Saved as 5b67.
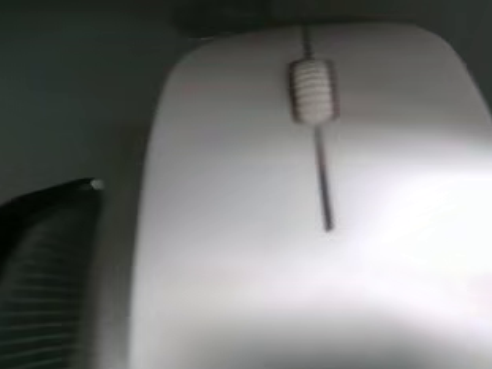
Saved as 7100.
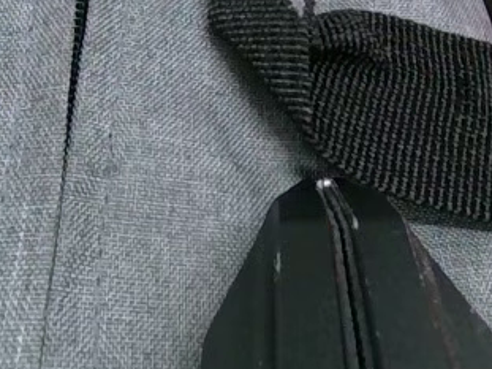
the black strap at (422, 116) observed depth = 10.4 cm
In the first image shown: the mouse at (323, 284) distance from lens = 7.7 cm
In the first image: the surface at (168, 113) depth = 9.8 cm
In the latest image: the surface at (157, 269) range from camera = 8.8 cm
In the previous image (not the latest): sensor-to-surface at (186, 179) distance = 8.6 cm
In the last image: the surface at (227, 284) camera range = 9.0 cm
